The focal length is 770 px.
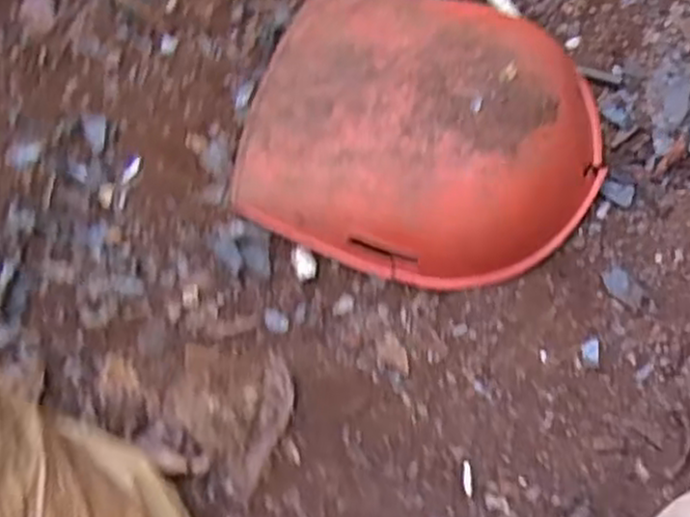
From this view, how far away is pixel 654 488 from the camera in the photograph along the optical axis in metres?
0.78

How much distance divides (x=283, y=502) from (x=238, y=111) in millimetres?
473

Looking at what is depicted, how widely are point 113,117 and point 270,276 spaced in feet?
0.93

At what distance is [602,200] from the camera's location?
35.91 inches

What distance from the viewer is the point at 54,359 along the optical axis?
86.1 cm

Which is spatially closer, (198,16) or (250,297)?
(250,297)

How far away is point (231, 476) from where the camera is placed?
32.11 inches

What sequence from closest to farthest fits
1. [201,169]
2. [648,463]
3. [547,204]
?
1. [648,463]
2. [547,204]
3. [201,169]

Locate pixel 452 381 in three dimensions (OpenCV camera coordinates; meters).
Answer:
(0.121, 0.137, 0.861)

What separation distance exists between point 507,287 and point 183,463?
15.41 inches

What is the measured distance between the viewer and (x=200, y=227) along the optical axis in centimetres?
95.0

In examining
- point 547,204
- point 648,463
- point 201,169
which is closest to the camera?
point 648,463

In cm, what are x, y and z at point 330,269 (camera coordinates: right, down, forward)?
(-1.5, 1.2, 91.8)

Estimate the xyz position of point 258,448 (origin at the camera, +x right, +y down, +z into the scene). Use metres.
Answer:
(-0.083, 0.187, 0.795)

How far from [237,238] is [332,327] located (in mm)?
158

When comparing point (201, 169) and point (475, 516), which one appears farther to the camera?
point (201, 169)

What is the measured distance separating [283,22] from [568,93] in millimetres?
397

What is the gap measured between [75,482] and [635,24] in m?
0.86

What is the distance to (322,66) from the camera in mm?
897

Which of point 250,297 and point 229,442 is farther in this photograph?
point 250,297

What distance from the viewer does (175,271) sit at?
925 millimetres

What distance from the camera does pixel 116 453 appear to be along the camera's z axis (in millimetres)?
641

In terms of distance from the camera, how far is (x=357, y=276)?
912 millimetres
